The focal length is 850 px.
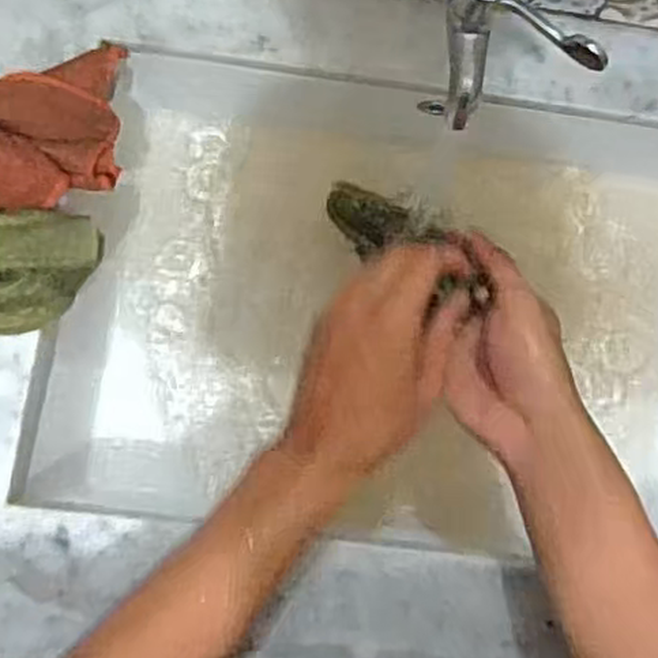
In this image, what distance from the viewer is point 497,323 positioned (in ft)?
1.592

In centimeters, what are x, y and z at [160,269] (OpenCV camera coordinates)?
(-12.8, -5.0, 68.2)

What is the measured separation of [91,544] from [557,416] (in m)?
0.285

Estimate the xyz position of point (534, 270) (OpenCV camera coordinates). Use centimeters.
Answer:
(16.7, -4.8, 67.1)

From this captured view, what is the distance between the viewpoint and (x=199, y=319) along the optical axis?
0.684 meters

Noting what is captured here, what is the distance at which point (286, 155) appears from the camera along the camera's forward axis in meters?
0.663

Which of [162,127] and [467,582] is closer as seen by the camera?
[467,582]

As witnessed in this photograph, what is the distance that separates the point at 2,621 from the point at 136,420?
163 mm

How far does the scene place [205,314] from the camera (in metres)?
0.684

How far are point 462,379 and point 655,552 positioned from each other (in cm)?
13.8

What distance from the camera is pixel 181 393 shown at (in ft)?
2.241

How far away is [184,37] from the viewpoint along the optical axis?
549 millimetres

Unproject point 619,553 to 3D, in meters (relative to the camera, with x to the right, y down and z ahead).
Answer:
(0.149, 0.111, 0.442)

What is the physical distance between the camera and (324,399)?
47.0 centimetres

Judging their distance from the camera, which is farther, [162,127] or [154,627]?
[162,127]

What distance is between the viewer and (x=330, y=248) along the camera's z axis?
0.679 meters

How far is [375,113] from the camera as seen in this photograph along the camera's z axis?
644mm

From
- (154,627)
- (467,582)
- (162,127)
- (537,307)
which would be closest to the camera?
(154,627)

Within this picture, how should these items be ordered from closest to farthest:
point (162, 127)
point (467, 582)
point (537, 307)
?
point (537, 307) < point (467, 582) < point (162, 127)

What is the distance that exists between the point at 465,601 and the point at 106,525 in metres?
0.221

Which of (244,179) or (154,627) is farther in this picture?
(244,179)

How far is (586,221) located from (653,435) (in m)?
0.174

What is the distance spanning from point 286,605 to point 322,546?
38 mm
